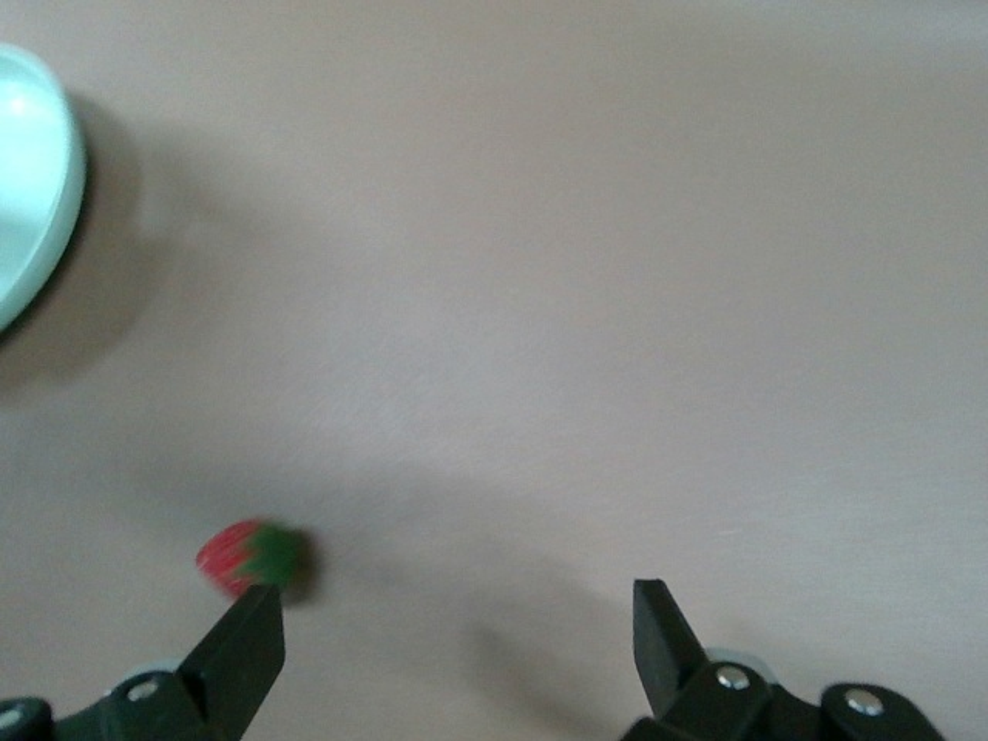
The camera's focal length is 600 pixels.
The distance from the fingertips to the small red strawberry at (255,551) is four inches.
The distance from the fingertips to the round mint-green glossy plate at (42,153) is thirteen inches.
